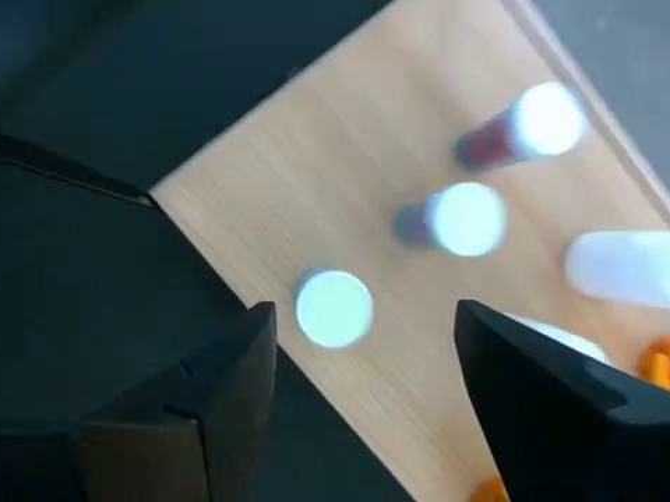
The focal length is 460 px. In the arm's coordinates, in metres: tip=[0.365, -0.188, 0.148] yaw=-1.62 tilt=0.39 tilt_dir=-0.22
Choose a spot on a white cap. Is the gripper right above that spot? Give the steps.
White cap: at (334, 301)
Going straight down, the gripper lands at: (356, 308)
Gap right in the image ≈ -0.008 m
Gap up in the image ≈ 0.003 m
Image right, in the arm's axes = (cos(yaw), sin(yaw)) = (cos(-1.62), sin(-1.62)) = (-0.049, -0.999)
Image up, in the arm's axes = (-sin(yaw), cos(yaw)) = (0.999, -0.049)
Move = gap right × image right + gap up × image up = -0.008 × (-0.049, -0.999) + 0.003 × (0.999, -0.049) = (0.003, 0.008) m
Goal = tip + move = (0.365, -0.188) + (0.003, 0.008) = (0.368, -0.180) m
Distance to move = √(0.003² + 0.008²) = 0.009 m
Lined up (within 0.02 m)? 0.009 < 0.02, so yes
